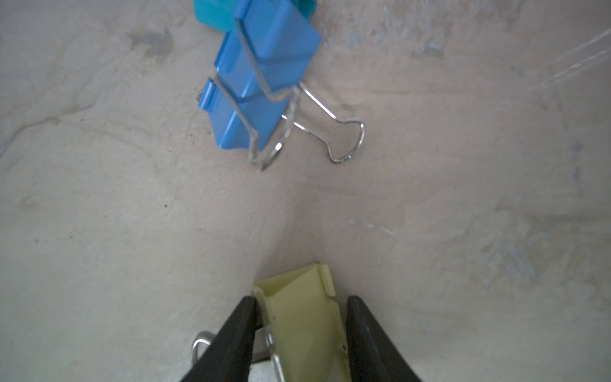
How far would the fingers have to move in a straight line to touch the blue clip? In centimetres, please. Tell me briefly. Distance is 9.6 cm.
